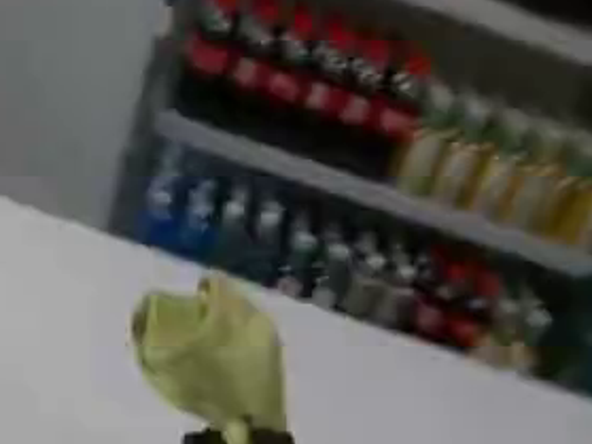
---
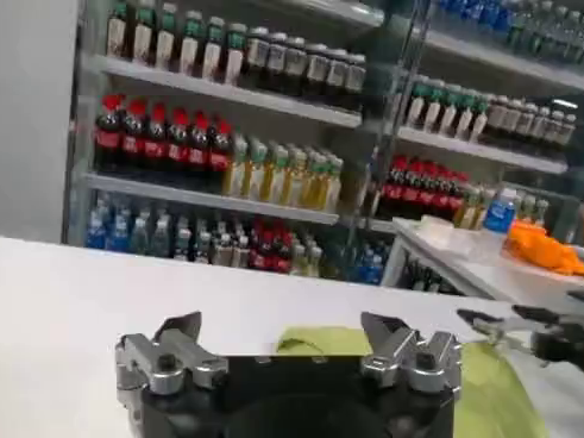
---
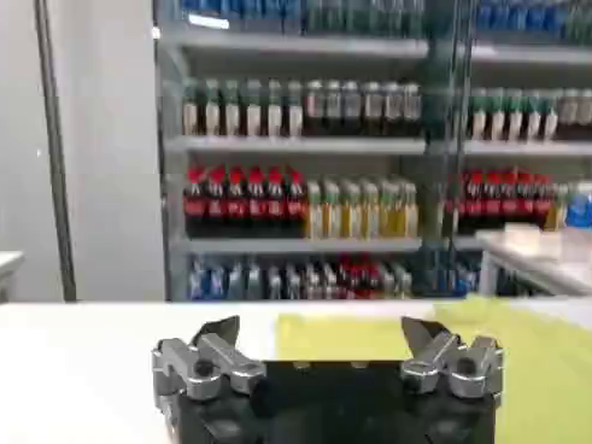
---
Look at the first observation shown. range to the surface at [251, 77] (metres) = 1.30
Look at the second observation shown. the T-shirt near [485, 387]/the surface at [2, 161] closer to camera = T-shirt near [485, 387]
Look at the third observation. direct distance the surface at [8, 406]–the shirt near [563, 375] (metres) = 0.68
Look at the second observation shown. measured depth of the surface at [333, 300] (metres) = 0.65
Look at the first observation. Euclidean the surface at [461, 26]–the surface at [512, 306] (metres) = 0.61
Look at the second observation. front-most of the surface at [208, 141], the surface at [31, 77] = surface at [208, 141]
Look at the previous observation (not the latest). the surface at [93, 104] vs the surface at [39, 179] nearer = surface at [93, 104]
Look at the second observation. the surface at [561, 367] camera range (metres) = 0.63
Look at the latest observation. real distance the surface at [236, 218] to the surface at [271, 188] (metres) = 0.17
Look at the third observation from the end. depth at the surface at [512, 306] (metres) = 1.49
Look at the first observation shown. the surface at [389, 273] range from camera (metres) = 1.46
